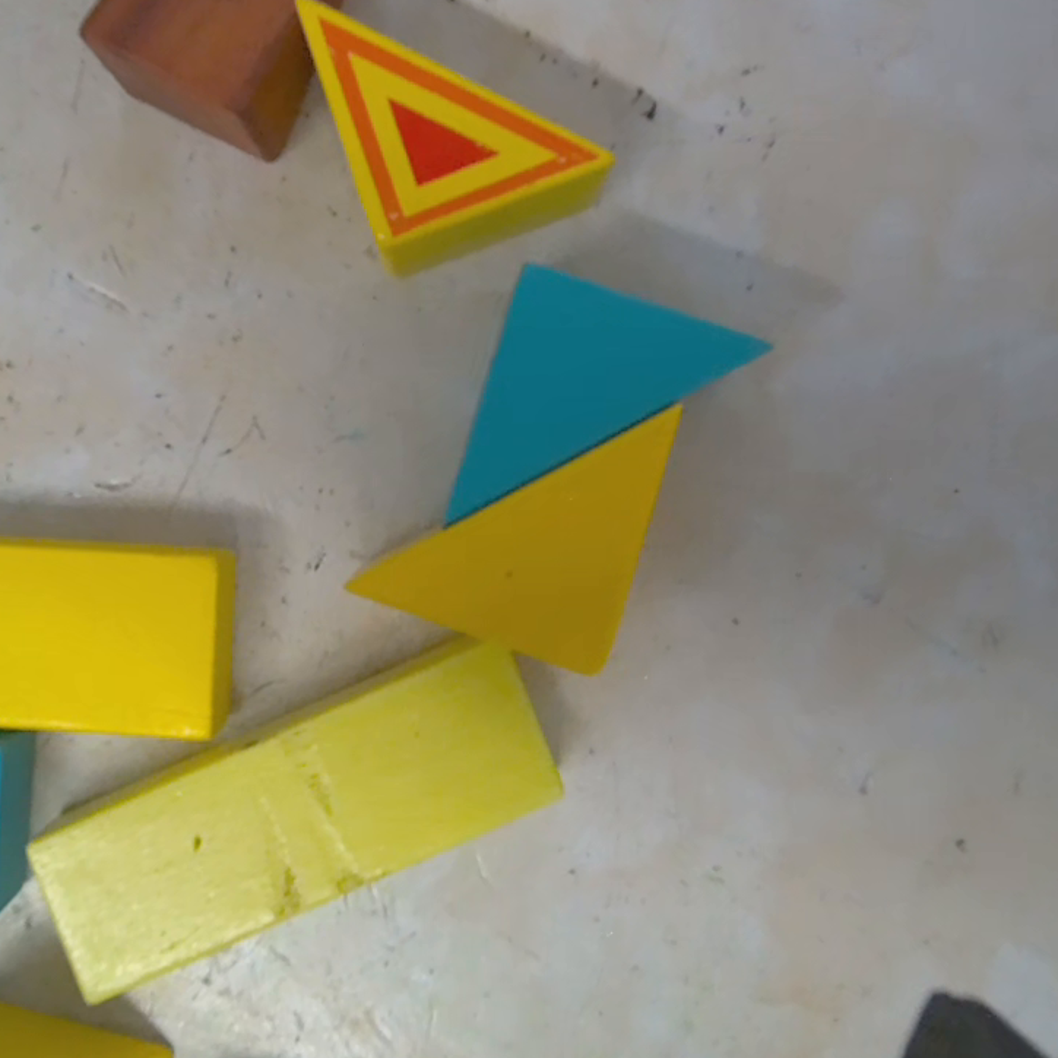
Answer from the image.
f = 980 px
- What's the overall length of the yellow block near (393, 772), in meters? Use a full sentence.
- A ruler laid along the yellow block near (393, 772) would read about 0.087 m.
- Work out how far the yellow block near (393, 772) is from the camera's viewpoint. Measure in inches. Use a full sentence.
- The yellow block near (393, 772) sits 6.5 in from the camera.
